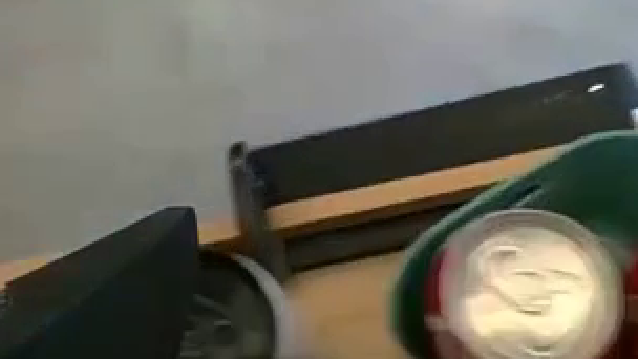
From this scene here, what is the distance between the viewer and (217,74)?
140.2 centimetres

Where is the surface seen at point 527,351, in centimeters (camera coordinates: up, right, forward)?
(-5.3, 6.5, 21.3)

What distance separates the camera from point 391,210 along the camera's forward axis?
352 millimetres

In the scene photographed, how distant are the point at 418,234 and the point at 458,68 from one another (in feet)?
3.379

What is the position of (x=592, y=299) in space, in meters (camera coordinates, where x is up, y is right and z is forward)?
(-0.038, 0.087, 0.215)

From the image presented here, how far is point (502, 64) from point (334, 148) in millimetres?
681

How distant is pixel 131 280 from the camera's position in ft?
0.287

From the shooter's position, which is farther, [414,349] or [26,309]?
[414,349]

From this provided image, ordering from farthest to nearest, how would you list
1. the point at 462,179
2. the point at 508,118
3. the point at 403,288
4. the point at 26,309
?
the point at 508,118 → the point at 462,179 → the point at 403,288 → the point at 26,309

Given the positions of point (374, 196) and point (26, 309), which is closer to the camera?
point (26, 309)

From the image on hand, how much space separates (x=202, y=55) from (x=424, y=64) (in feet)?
1.525

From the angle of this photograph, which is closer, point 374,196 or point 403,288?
point 403,288

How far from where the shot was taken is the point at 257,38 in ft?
4.663

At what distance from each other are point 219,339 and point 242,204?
147mm

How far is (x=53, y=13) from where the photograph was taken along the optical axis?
5.004 ft

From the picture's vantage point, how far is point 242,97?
1.371 metres

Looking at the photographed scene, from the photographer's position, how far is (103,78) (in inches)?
56.62

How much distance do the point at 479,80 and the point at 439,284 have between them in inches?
44.47

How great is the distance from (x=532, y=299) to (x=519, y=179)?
0.077m

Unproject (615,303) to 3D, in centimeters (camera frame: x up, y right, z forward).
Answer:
(-3.9, 9.4, 21.4)

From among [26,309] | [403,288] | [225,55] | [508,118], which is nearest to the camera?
[26,309]

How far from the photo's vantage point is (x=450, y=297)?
22.4 cm

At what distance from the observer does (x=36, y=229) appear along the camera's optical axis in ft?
4.365
